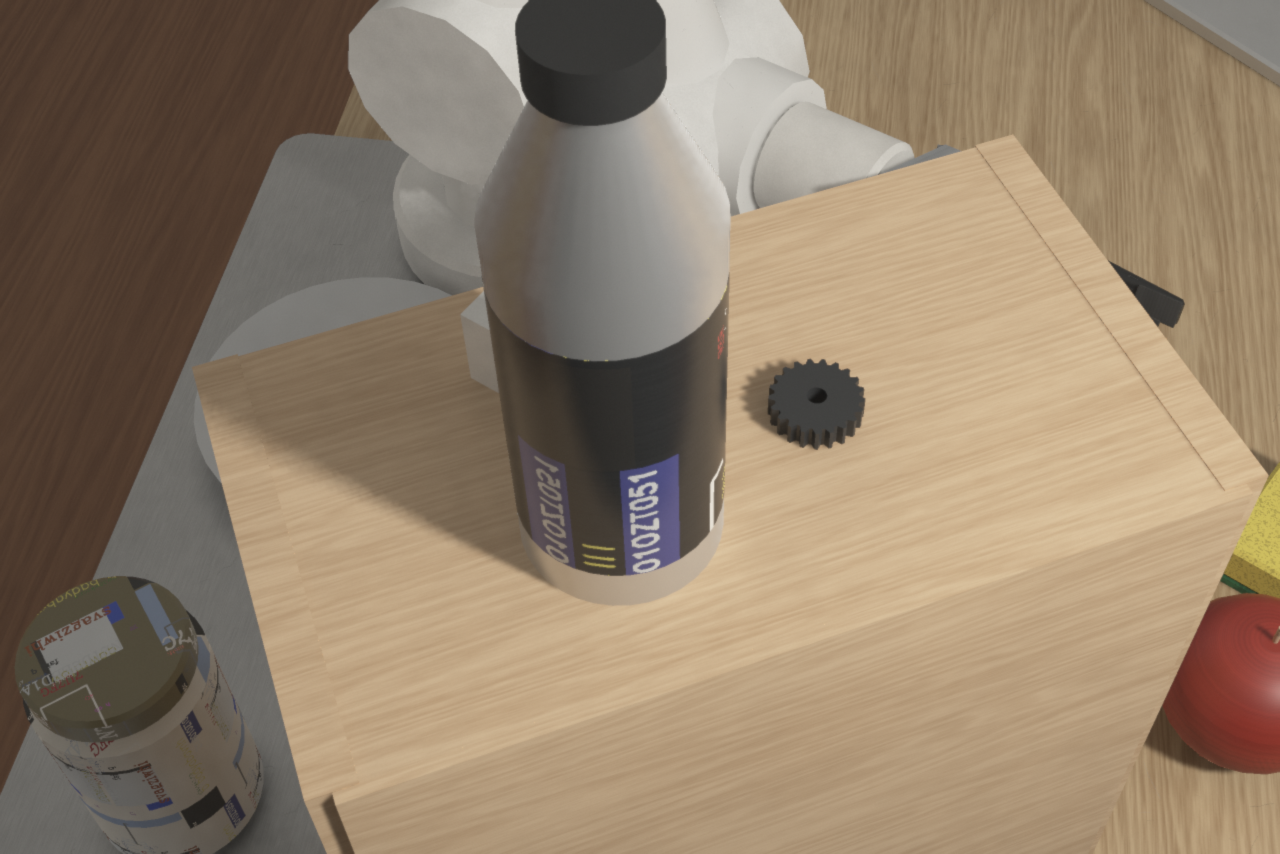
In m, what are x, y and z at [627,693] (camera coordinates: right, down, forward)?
(-0.003, 0.069, 0.429)

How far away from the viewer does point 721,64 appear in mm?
834

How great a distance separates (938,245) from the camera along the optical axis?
52.4 cm

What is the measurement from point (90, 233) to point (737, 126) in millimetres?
1550

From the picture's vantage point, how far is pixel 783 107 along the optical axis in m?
0.828

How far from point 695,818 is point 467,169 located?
426mm

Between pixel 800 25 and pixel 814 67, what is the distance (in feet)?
0.135

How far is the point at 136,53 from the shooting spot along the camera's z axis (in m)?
2.382

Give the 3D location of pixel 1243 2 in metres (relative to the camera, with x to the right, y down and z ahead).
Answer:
(0.375, -0.264, 1.027)

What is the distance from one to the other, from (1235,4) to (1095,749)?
62.6 cm

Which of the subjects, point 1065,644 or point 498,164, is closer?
point 498,164

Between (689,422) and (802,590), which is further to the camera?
(802,590)

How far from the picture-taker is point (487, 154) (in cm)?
81.1

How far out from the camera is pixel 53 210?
2189 mm

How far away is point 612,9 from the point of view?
0.330 meters

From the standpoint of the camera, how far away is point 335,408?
0.490 meters

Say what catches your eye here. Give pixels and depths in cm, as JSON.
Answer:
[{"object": "jar", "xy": [140, 717], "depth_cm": 61.5}, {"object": "bottle", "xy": [608, 308], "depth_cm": 35.1}]

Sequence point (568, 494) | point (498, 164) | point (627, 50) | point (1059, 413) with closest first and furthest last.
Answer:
point (627, 50), point (498, 164), point (568, 494), point (1059, 413)
